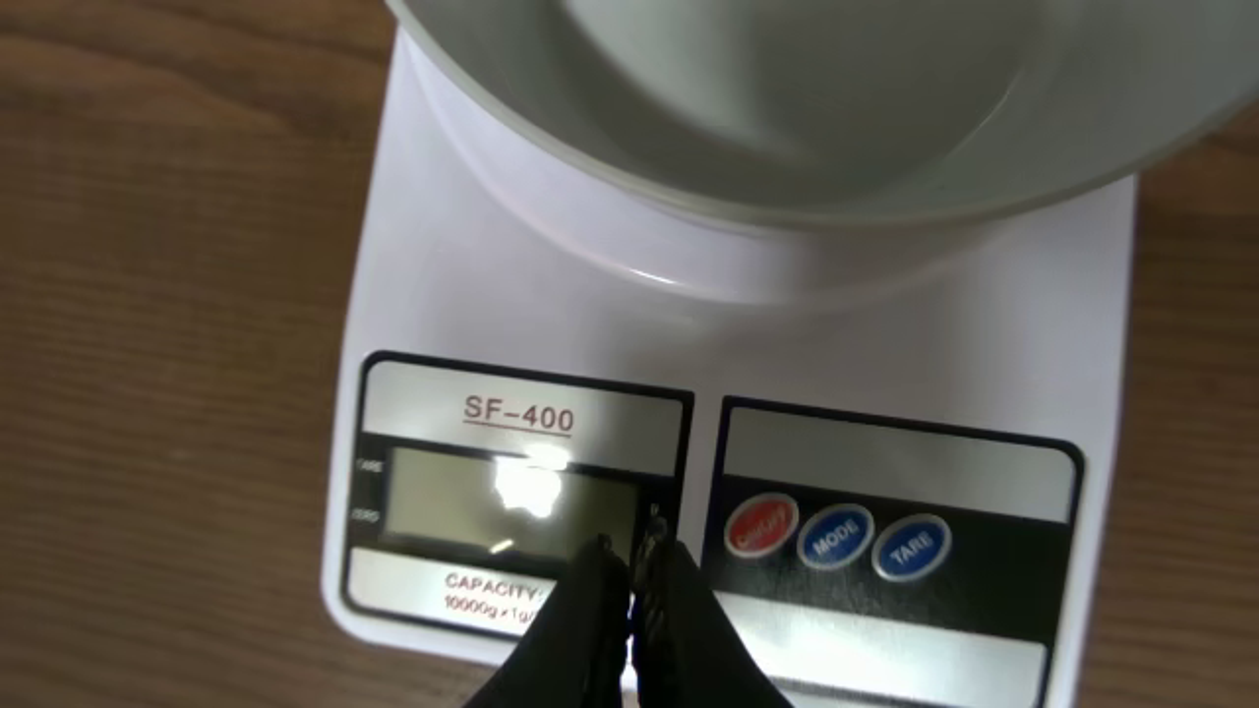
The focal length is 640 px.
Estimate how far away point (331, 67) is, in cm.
16.0
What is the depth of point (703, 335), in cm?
12.4
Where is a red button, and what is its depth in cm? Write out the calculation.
Location: (762, 522)
Edges: (726, 526), (795, 526)
Size in the image = 795 − 726 = 69 px
True size ≈ 1.3 cm
Distance = focal length × true size ÷ size in the image = 640 × 1.3 ÷ 69 = 12.1 cm
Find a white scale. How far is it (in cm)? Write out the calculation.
Location: (614, 360)
Edges: (347, 333), (1111, 464)
Size in the image = √((1111 − 347)² + (464 − 333)²) = 775 px
True size ≈ 15.0 cm
Distance = focal length × true size ÷ size in the image = 640 × 15.0 ÷ 775 = 12.4 cm
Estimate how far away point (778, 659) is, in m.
0.12
